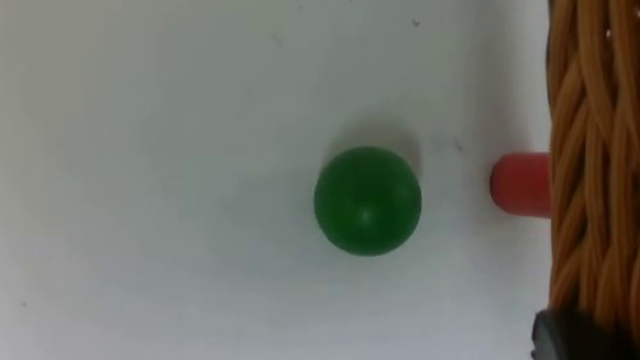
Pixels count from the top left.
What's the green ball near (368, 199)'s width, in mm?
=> Approximately 43 mm
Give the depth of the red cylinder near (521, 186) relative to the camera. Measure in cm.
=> Approximately 33.4 cm
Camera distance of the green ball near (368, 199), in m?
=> Approximately 0.298 m
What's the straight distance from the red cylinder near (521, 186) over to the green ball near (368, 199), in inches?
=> Approximately 3.0 in
